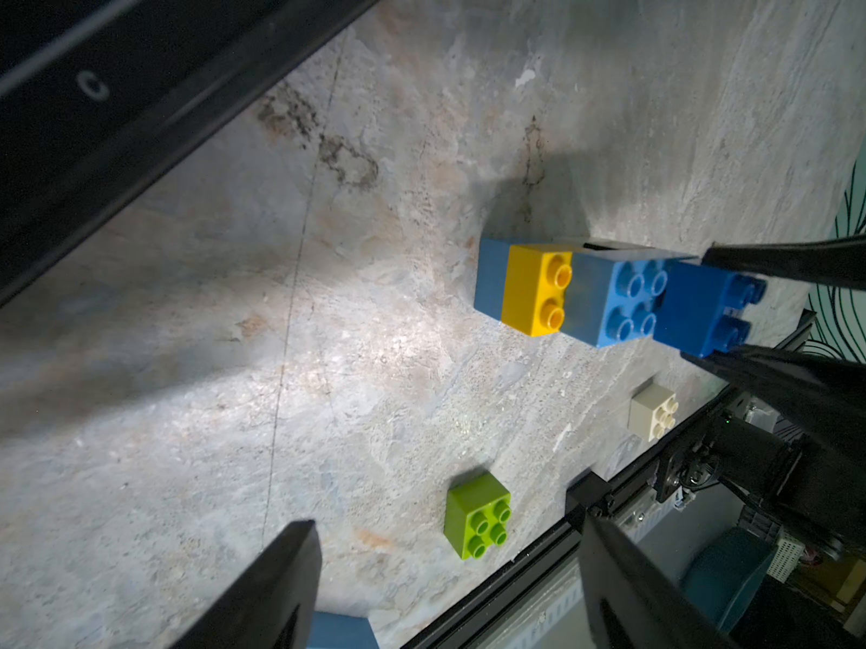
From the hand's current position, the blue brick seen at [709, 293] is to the right.
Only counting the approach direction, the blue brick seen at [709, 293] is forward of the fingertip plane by 0.07 metres.
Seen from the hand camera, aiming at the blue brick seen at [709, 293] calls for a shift up.
